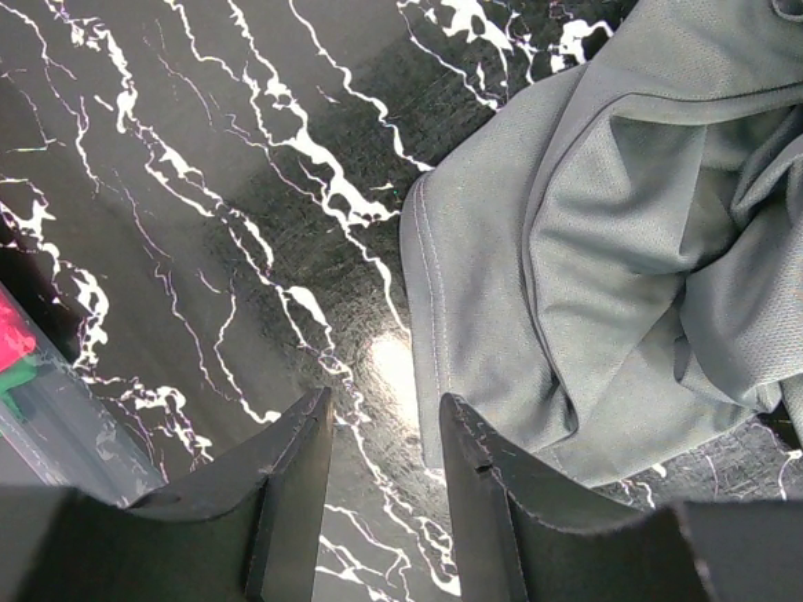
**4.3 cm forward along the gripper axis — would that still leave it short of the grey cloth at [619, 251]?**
yep

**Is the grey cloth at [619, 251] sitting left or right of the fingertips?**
right

